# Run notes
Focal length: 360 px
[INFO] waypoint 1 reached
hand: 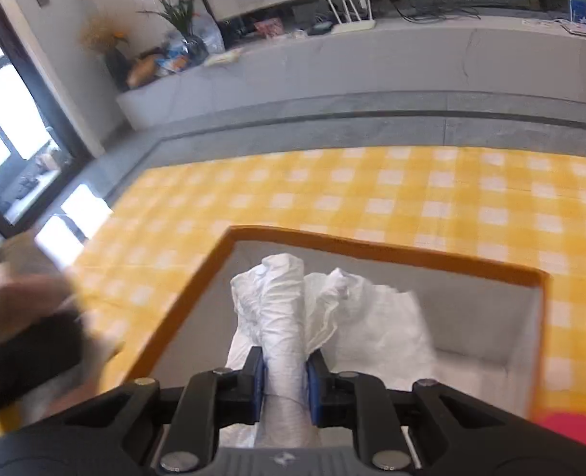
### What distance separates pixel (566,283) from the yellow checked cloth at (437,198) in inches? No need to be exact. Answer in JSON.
{"result_in": 7}

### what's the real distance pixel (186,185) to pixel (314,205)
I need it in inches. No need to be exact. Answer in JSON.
{"result_in": 10}

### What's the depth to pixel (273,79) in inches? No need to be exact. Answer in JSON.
{"result_in": 66}

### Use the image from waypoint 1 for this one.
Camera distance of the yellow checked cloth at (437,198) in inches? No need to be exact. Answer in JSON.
{"result_in": 15}

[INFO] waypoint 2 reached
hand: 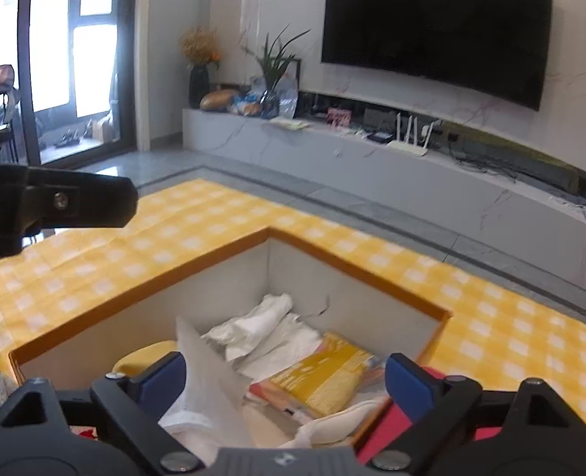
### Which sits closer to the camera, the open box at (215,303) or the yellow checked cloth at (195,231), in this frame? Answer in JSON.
{"result": "open box"}

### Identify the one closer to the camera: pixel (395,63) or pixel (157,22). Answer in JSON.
{"result": "pixel (395,63)"}

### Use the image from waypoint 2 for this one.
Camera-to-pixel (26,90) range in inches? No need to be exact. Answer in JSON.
{"result_in": 68}

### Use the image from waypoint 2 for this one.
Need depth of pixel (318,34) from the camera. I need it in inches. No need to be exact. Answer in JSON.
{"result_in": 75}

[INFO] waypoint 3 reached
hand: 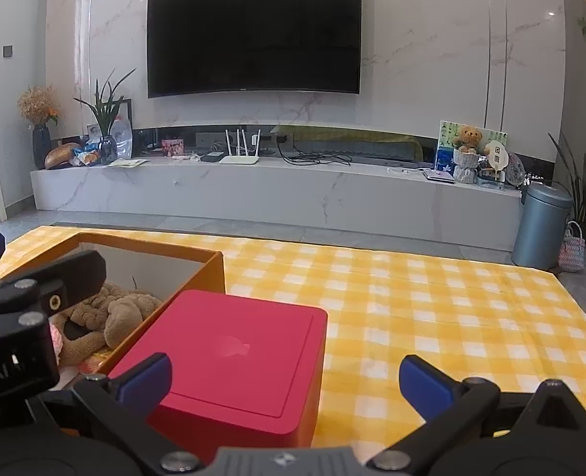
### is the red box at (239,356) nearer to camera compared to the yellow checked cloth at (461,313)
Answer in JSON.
{"result": true}

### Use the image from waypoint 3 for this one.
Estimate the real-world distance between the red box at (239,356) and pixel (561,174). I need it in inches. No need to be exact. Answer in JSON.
{"result_in": 85}

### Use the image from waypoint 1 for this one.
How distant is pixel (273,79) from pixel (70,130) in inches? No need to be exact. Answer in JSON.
{"result_in": 64}

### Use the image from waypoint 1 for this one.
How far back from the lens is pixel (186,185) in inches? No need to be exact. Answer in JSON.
{"result_in": 23}

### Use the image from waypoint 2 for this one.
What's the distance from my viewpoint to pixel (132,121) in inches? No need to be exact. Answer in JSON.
{"result_in": 100}

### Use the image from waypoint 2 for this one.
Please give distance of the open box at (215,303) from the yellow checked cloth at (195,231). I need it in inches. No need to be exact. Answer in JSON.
{"result_in": 10}

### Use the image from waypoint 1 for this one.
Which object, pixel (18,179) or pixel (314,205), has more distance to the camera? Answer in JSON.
{"result": "pixel (18,179)"}

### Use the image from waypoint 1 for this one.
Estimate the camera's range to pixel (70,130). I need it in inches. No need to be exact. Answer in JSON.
{"result_in": 87}

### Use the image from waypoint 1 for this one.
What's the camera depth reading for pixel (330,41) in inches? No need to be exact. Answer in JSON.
{"result_in": 56}

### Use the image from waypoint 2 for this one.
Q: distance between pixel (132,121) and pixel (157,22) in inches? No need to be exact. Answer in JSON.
{"result_in": 32}

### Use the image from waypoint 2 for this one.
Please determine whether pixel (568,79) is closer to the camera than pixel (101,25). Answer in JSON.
{"result": true}

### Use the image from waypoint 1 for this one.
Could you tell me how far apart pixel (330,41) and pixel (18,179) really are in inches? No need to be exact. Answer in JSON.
{"result_in": 103}

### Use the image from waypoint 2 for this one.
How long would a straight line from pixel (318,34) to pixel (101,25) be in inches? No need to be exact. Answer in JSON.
{"result_in": 68}

